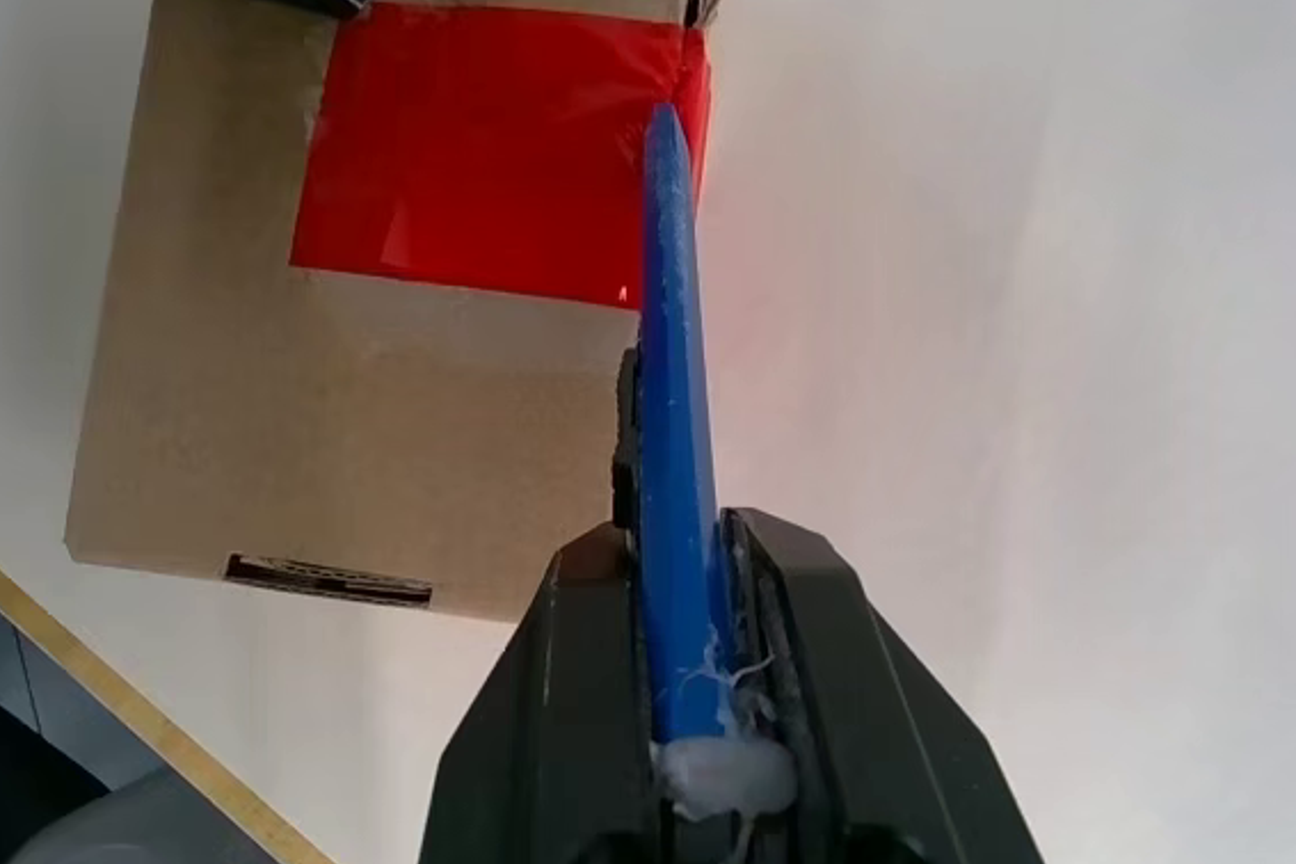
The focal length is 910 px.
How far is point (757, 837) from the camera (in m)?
0.062
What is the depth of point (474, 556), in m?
0.137
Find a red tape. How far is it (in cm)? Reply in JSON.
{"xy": [476, 142], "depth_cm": 14.1}
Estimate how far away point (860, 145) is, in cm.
19.9
